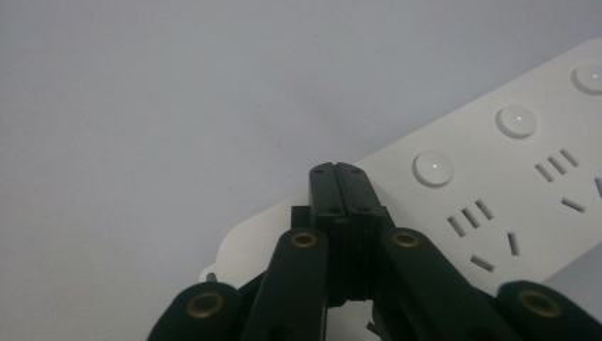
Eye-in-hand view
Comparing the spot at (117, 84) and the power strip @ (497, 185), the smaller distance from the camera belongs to the power strip @ (497, 185).
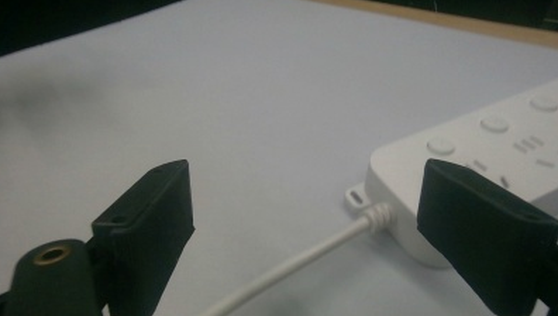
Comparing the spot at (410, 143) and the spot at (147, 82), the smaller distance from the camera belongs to the spot at (410, 143).
